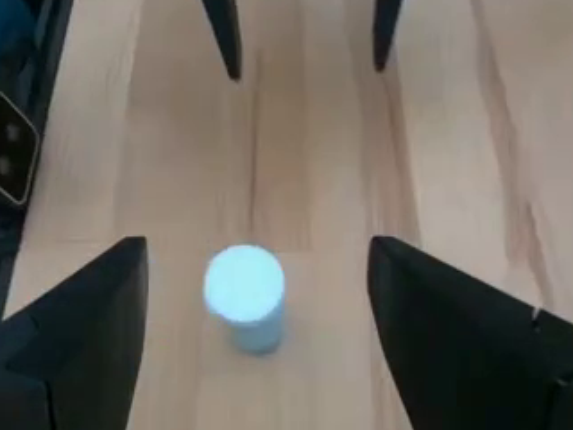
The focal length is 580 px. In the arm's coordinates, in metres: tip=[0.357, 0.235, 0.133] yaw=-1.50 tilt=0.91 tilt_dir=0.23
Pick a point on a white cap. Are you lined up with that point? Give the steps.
White cap: at (244, 283)
Going straight down, the gripper lands at: (300, 382)
Gap right in the image ≈ -0.013 m
Gap up in the image ≈ 0.021 m
Image right, in the arm's axes = (cos(yaw), sin(yaw)) = (cos(-1.50), sin(-1.50)) = (0.071, -0.997)
Image up, in the arm's axes = (-sin(yaw), cos(yaw)) = (0.997, 0.071)
Move = gap right × image right + gap up × image up = -0.013 × (0.071, -0.997) + 0.021 × (0.997, 0.071) = (0.020, 0.014) m
Target = tip + move = (0.357, 0.235) + (0.020, 0.014) = (0.377, 0.249) m
Distance to move = √(0.020² + 0.014²) = 0.024 m
Lined up (within 0.02 m)? 0.024 ≥ 0.02, so no
